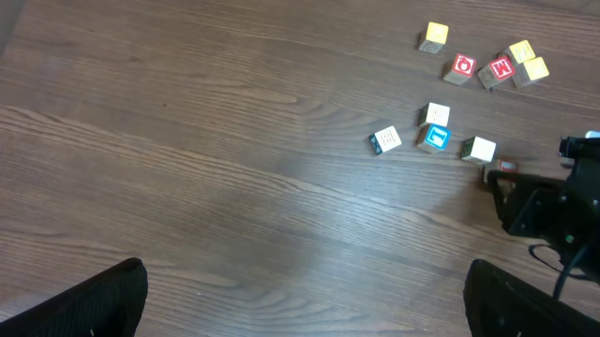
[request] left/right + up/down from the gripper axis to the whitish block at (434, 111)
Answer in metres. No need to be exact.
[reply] Shift 0.19 m to the right and 0.05 m down.
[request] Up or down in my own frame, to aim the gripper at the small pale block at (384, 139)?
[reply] It's down in the gripper's frame.
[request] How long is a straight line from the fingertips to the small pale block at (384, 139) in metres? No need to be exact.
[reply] That's about 0.36 m.
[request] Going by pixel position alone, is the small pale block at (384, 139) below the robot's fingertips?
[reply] No.
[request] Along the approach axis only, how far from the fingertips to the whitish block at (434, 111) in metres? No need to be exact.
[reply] 0.36 m along the approach axis.
